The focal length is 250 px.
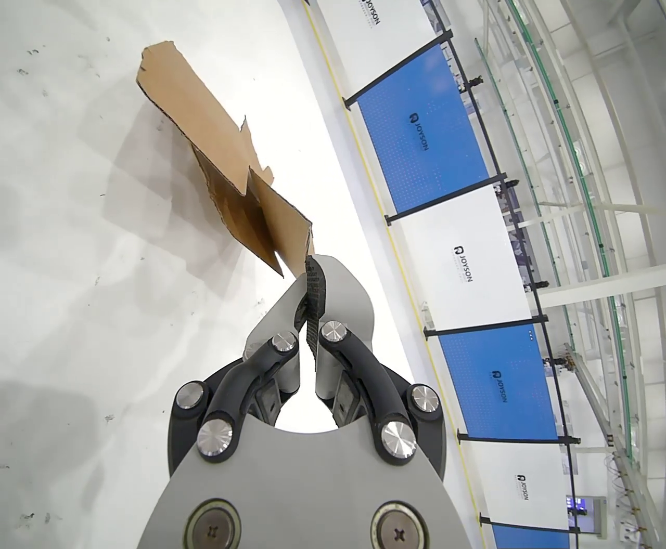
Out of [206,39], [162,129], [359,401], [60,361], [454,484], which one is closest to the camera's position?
[359,401]

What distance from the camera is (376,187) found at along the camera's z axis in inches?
112.25

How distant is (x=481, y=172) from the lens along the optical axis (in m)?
2.279

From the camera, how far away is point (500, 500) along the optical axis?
9.311 feet

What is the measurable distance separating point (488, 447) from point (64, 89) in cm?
421.3

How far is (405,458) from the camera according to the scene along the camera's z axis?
0.053m

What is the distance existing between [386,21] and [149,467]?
3.490 m

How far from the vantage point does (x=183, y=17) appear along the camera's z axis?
0.264 m

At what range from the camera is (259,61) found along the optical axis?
363mm

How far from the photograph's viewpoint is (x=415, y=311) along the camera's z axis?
9.442 ft

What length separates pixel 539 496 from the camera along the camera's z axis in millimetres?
2579

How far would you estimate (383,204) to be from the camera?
113.85 inches

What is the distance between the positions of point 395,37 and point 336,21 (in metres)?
0.757

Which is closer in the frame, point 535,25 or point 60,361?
point 60,361

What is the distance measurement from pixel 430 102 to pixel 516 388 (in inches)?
123.67

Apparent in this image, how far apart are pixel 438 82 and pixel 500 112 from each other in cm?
178.5

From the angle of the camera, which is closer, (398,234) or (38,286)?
(38,286)

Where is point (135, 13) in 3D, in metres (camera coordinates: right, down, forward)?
(-0.171, -0.237, 0.216)

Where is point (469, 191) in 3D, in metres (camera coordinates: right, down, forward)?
(1.476, -0.713, 2.390)

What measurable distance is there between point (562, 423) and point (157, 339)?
3973 mm

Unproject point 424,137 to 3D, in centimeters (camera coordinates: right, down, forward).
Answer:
(106.4, -128.0, 247.4)

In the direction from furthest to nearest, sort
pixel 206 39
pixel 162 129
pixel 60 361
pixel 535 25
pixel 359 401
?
pixel 535 25, pixel 206 39, pixel 162 129, pixel 60 361, pixel 359 401

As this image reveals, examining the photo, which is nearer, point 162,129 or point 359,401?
point 359,401
